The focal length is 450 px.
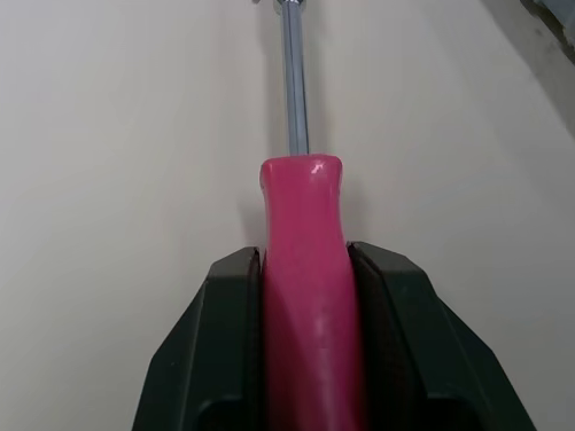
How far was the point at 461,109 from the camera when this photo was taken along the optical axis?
0.402 feet

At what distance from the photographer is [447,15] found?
138 mm

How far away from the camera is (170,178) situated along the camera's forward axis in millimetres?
117

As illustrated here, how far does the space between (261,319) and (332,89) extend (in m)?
0.072

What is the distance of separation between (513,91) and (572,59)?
24mm

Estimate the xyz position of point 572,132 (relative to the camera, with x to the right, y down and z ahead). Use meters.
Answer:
(0.076, -0.022, 0.122)

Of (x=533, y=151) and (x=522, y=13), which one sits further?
(x=522, y=13)

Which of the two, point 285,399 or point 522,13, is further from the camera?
point 522,13

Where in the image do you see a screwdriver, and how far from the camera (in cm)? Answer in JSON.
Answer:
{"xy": [301, 324], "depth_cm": 7.6}

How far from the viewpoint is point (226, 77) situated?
13.0 centimetres

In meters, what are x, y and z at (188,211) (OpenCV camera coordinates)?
(-0.025, -0.001, 0.111)

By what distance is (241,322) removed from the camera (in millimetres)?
64

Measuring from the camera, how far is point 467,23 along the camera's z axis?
0.446ft

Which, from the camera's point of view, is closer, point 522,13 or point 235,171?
point 235,171

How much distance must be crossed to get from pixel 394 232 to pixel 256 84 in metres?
0.057

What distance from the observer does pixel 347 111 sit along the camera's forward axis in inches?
4.80

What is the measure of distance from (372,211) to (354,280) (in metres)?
0.031

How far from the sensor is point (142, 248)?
108 millimetres
